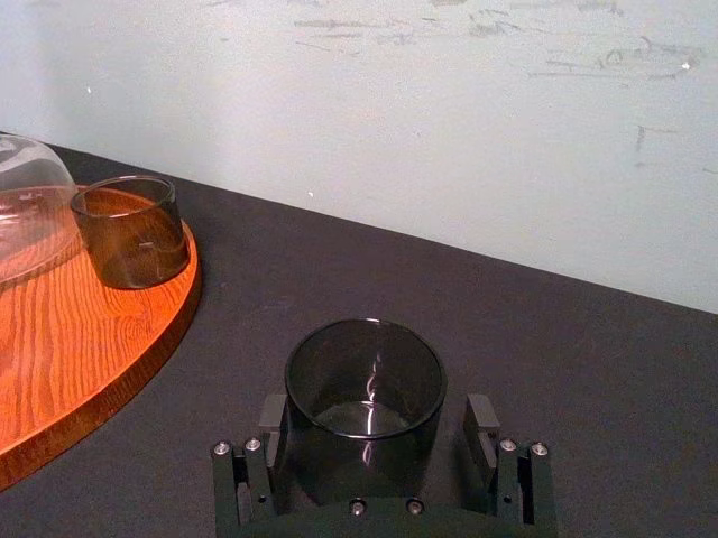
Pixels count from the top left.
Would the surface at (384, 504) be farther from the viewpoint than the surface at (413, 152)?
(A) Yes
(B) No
B
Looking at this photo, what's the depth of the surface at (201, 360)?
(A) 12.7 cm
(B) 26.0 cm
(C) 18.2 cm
B
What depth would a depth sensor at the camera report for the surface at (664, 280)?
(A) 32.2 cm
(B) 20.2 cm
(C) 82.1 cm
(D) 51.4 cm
A
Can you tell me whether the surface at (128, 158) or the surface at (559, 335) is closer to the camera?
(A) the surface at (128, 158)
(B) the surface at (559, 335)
B
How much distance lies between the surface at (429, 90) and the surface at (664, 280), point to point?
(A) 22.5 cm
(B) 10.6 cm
A
